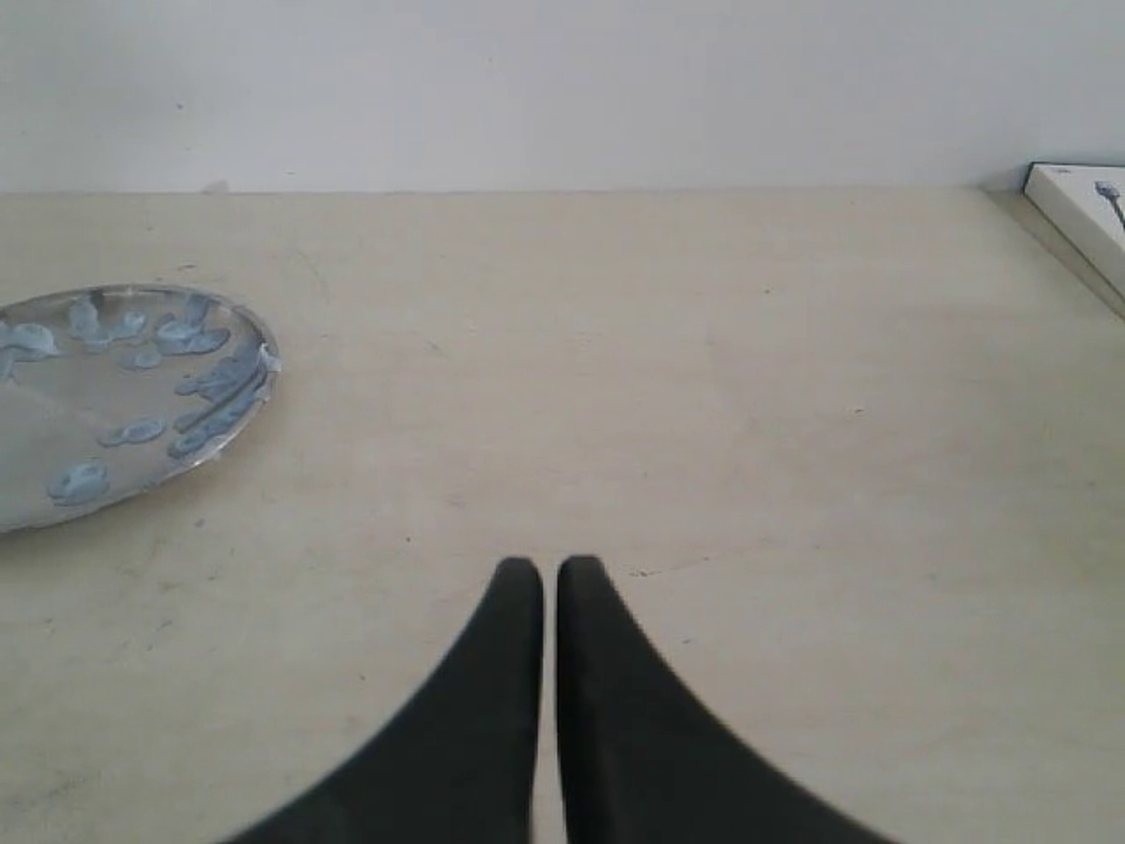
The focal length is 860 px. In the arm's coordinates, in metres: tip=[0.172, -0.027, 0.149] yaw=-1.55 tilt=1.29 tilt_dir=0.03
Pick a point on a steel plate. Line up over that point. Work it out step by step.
Steel plate: at (122, 400)
Going straight down, the gripper lands: below the picture
Offset right in the picture ≈ -0.219 m
Offset up in the picture ≈ 0.273 m
Picture right, in the arm's axes = (cos(yaw), sin(yaw)) = (cos(-1.55), sin(-1.55)) = (0.021, -1.000)
Picture up, in the arm's axes = (-sin(yaw), cos(yaw)) = (1.000, 0.021)
Move = offset right × picture right + offset up × picture up = -0.219 × (0.021, -1.000) + 0.273 × (1.000, 0.021) = (0.268, 0.225) m
New position = tip + move = (0.172, -0.027) + (0.268, 0.225) = (0.440, 0.198) m
Distance to move = √(0.268² + 0.225²) = 0.350 m
Lined up before moving (within 0.02 m)? 0.350 ≥ 0.02, so no
